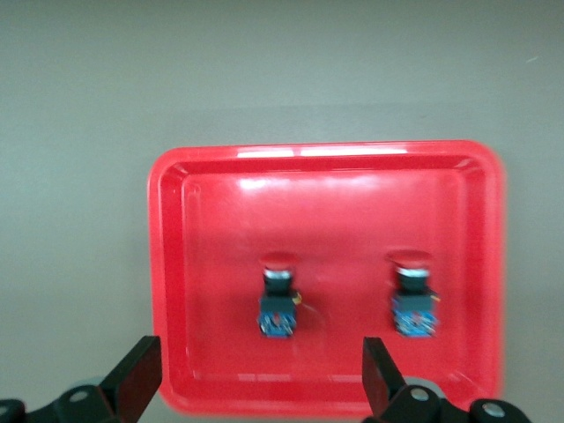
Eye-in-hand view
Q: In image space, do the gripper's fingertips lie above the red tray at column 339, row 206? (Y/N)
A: N.
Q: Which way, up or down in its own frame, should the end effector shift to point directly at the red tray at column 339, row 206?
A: Up.
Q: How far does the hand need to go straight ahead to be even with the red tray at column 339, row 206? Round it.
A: Approx. 0.18 meters.
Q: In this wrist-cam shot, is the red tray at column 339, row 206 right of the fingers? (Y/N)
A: Y.
